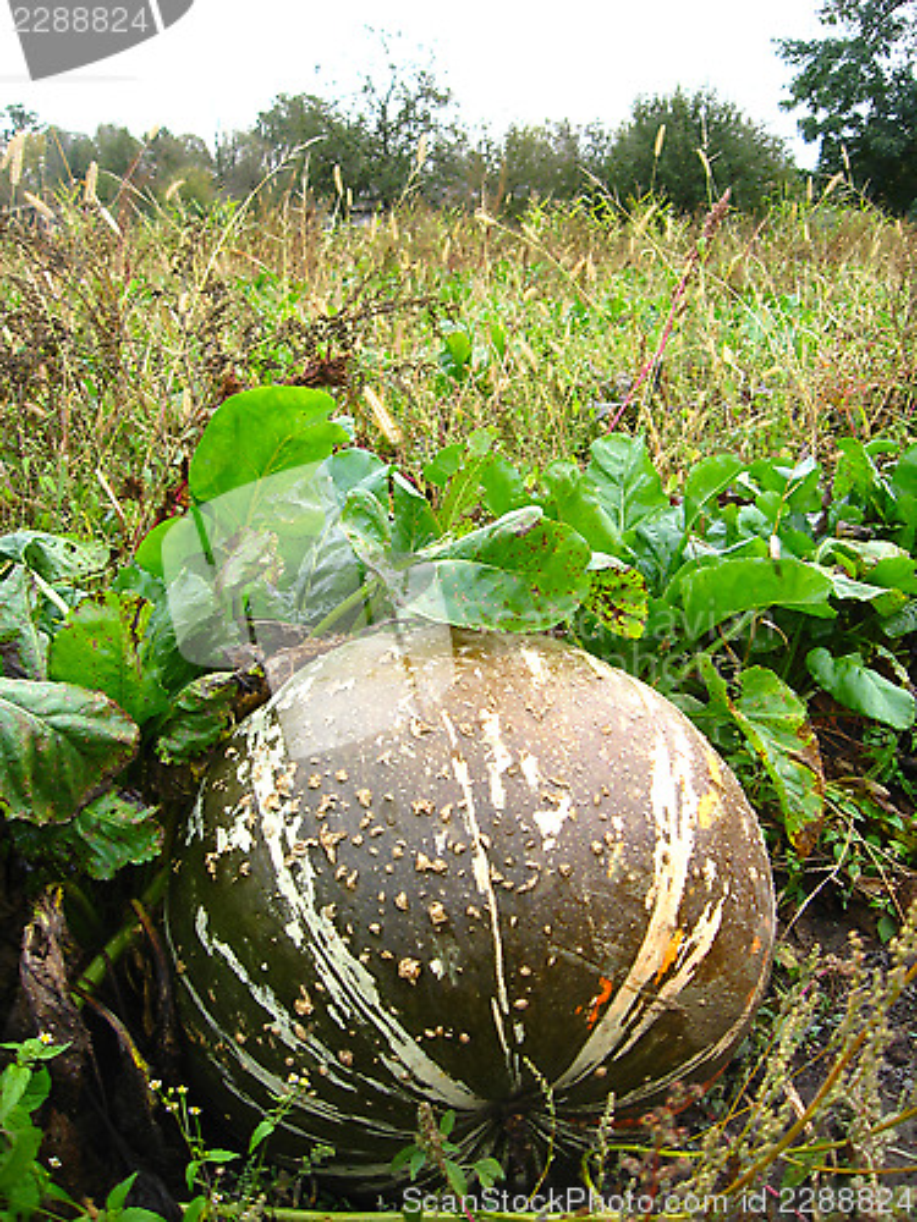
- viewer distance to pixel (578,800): 1.72 m
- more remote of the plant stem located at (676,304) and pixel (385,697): the plant stem located at (676,304)
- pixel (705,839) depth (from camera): 1.77 m
